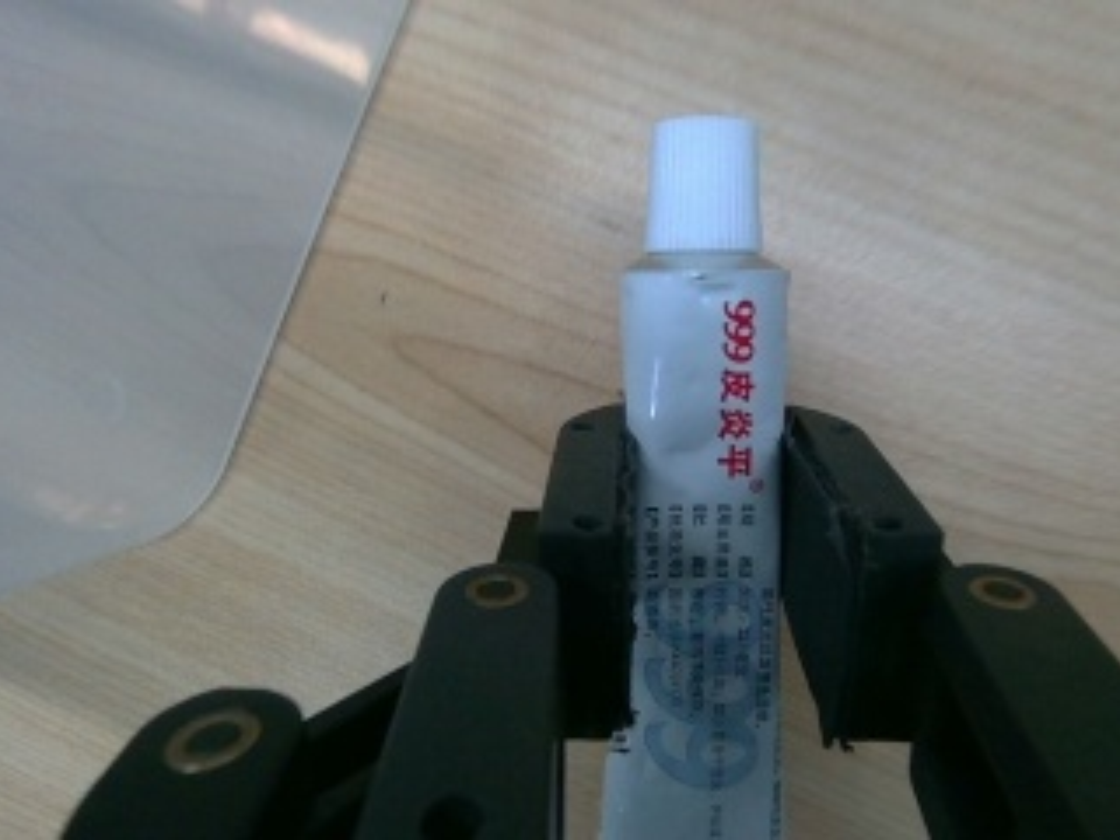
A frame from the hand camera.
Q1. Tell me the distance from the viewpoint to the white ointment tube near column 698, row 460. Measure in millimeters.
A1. 92 mm

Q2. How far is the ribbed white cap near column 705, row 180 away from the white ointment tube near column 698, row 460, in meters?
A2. 0.033 m

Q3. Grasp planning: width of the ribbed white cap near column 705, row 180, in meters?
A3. 0.013 m

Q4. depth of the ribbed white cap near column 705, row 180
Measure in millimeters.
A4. 91 mm

